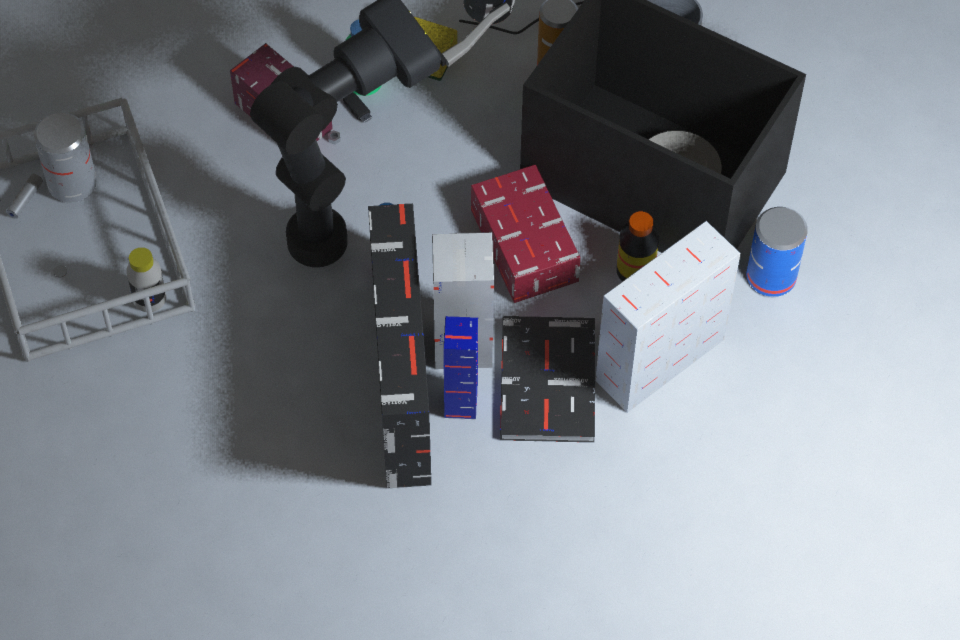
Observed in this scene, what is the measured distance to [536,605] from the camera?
2816 mm

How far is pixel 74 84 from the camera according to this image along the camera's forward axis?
321.3 centimetres

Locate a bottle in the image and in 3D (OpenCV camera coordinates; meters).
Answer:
(636, 245), at (0.200, -0.095, 2.975)

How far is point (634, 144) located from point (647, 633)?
23.91 inches

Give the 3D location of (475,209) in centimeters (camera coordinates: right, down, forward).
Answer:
(-0.6, -14.6, 307.9)

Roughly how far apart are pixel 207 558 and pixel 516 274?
21.07 inches

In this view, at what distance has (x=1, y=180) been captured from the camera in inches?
123.26

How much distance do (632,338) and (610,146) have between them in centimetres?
28.2

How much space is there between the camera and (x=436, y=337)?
9.562 ft

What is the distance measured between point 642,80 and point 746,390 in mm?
464

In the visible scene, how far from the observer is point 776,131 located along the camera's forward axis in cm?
295.2

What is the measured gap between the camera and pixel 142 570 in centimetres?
283.8

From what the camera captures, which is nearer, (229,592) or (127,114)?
(229,592)

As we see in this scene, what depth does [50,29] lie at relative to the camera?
128.42 inches

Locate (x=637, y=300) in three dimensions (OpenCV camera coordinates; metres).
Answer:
(0.189, -0.023, 2.793)

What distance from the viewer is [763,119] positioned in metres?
3.065

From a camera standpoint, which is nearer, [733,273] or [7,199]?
[733,273]
